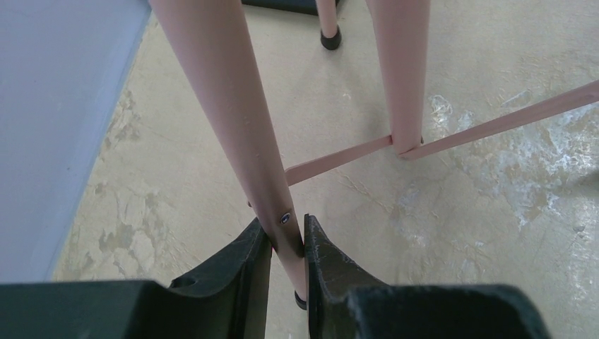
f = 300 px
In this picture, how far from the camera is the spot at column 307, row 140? 27.6 cm
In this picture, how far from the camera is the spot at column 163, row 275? 28.7 cm
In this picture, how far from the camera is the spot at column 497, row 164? 22.0 cm
